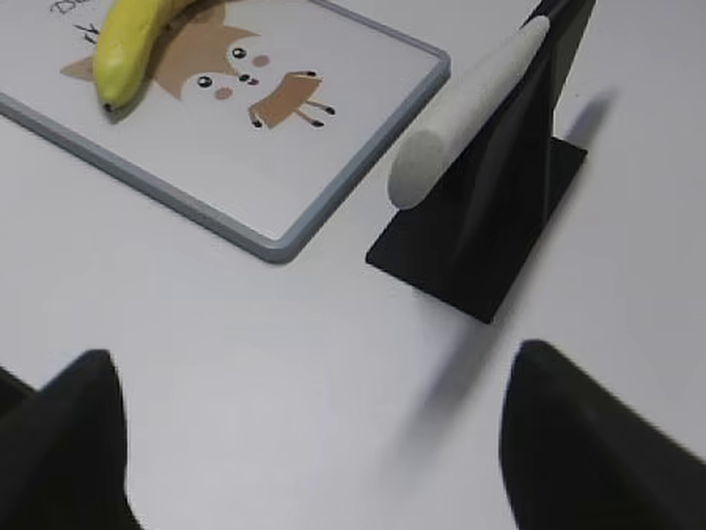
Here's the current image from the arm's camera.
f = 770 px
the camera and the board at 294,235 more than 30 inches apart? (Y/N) N
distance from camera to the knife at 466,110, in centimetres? The camera is 30.1 centimetres from the knife at 466,110.
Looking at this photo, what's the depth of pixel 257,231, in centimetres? 43.0 centimetres.
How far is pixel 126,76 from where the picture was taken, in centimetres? Its depth is about 47.2 centimetres.
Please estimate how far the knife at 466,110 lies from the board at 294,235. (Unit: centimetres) ~15.7 centimetres
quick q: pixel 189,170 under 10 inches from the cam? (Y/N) N
